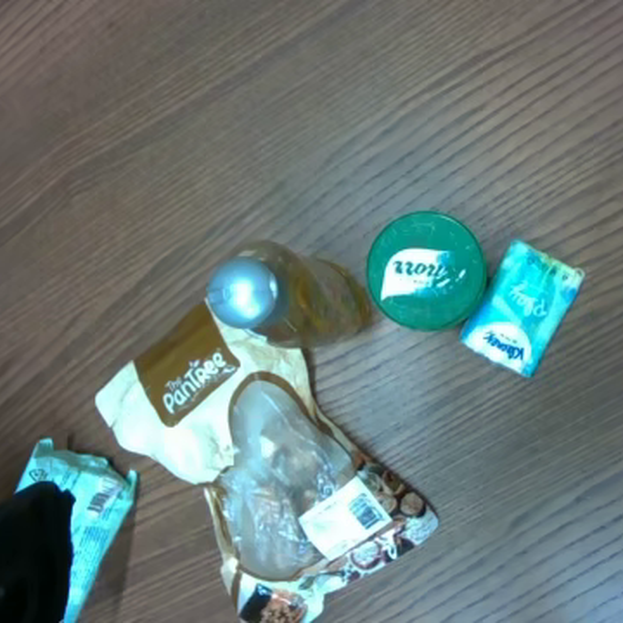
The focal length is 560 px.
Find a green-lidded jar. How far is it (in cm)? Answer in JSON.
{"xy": [428, 270], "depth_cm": 29.9}
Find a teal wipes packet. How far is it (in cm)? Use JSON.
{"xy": [507, 331], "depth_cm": 35.2}
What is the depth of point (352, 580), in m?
0.371
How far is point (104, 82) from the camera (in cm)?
43.5
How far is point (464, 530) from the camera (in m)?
0.381
